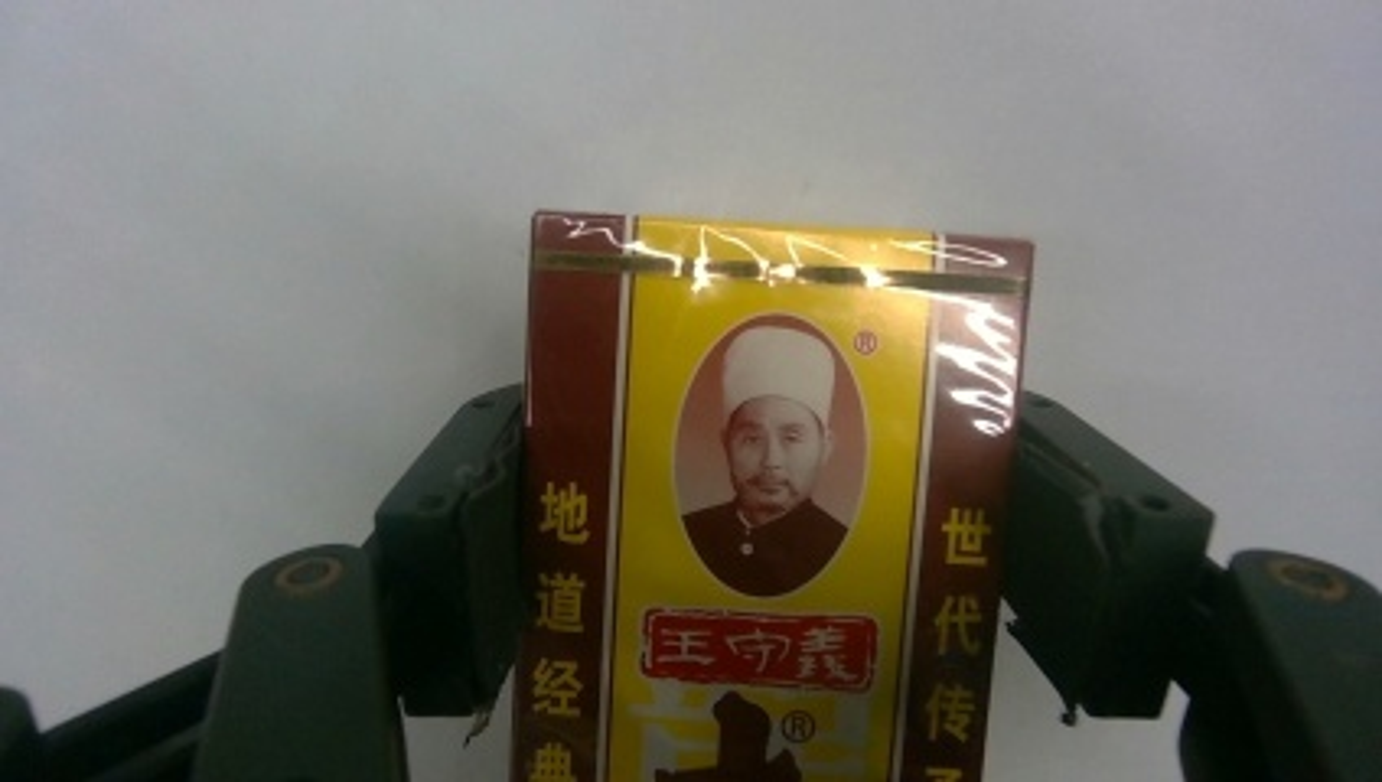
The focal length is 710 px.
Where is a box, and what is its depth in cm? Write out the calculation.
Position in the image: (774, 539)
Endpoints: (524, 495), (1006, 516)
Span in the image = sqrt((1006 - 524)^2 + (516 - 495)^2) = 482 px
Real span: about 5.4 cm
Depth = focal length * real span / span in the image = 710 * 5.4 / 482 = 8.0 cm
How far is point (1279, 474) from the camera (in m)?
0.114
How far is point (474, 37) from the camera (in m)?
0.112
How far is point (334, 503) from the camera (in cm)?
11.7
